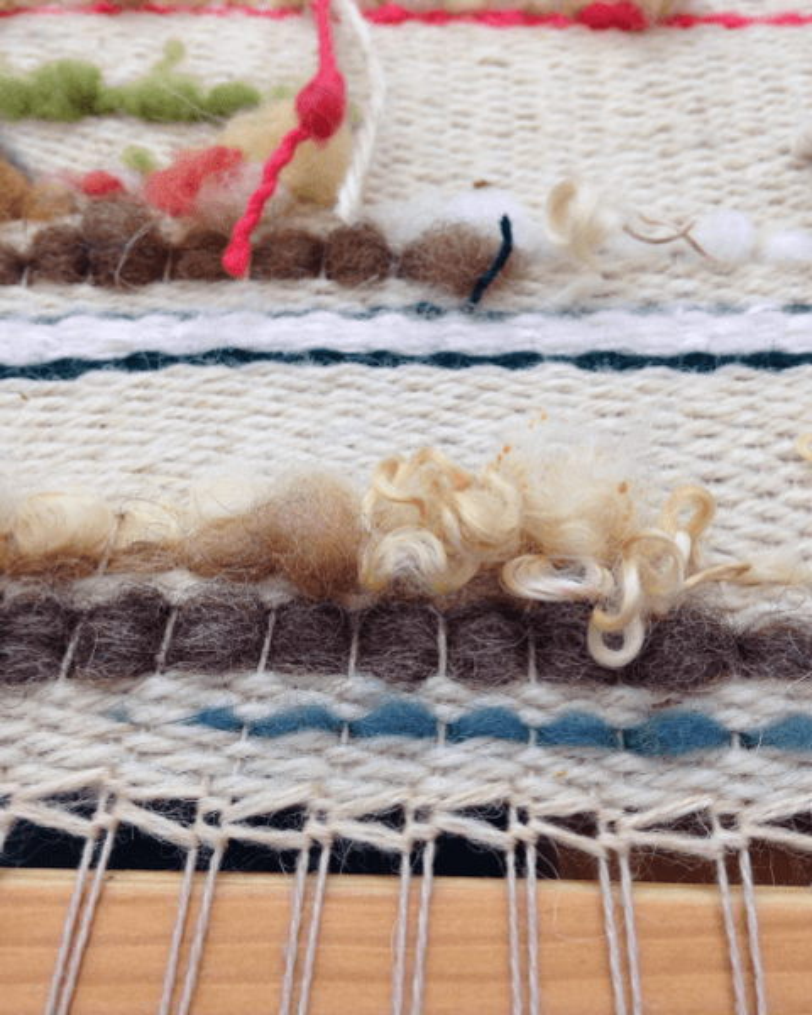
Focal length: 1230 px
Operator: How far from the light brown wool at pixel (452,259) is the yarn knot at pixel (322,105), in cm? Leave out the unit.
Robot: 3.7
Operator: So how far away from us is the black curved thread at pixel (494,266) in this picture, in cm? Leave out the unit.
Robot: 22.8
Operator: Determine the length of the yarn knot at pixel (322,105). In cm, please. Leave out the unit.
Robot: 1.3
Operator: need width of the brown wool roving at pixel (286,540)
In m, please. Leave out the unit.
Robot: 0.017
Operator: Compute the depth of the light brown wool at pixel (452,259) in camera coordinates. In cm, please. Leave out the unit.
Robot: 22.9
